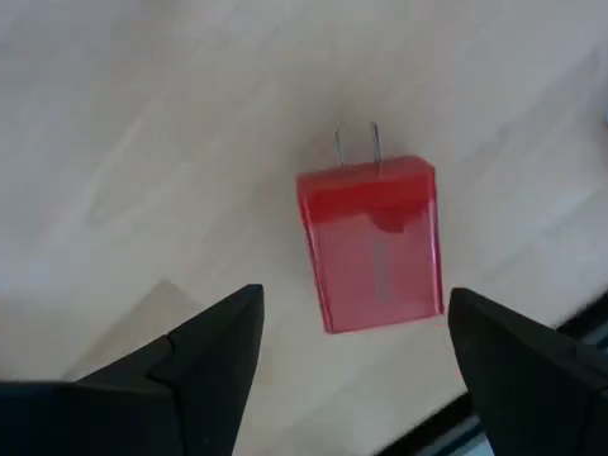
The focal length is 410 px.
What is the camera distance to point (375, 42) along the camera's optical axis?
5.58 inches

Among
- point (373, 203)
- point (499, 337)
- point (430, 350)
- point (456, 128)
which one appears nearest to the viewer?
point (499, 337)

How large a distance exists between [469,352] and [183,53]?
0.128 m

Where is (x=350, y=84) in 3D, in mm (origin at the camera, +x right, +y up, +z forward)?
(17, 51, 146)

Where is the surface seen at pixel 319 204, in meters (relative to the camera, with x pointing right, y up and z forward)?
(0.005, 0.007, 0.129)

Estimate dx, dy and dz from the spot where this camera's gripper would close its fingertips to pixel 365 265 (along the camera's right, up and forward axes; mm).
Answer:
(7, 8, 27)

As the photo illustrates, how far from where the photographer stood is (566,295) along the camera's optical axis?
0.180 metres

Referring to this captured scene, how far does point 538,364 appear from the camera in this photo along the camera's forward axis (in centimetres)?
6.7

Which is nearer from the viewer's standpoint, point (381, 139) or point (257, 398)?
point (381, 139)

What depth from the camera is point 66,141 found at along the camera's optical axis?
15.0 centimetres

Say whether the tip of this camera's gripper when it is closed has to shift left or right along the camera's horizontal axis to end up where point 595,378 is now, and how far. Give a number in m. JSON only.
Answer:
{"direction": "right", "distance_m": 0.030}

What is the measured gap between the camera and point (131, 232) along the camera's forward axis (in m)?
0.162

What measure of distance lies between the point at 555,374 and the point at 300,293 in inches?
4.66

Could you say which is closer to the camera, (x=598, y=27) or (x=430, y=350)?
(x=598, y=27)

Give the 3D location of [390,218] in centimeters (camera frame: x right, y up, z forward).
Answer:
(2.8, 0.3, 13.0)

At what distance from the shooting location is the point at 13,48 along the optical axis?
13.9 centimetres

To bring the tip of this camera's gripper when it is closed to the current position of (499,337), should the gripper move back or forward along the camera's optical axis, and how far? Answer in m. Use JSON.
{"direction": "back", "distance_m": 0.030}

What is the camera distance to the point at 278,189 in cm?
15.9

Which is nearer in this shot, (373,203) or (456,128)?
(373,203)

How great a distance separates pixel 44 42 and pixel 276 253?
108 mm

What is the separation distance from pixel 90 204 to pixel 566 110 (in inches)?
7.26

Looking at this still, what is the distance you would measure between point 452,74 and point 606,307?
13.1 centimetres

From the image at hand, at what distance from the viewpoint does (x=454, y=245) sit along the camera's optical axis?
16.9 centimetres

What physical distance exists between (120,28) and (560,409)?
0.158 meters

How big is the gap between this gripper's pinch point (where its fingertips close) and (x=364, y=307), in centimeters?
3.5

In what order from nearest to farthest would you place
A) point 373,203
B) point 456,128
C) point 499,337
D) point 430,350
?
point 499,337
point 373,203
point 456,128
point 430,350

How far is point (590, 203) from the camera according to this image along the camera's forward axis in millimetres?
165
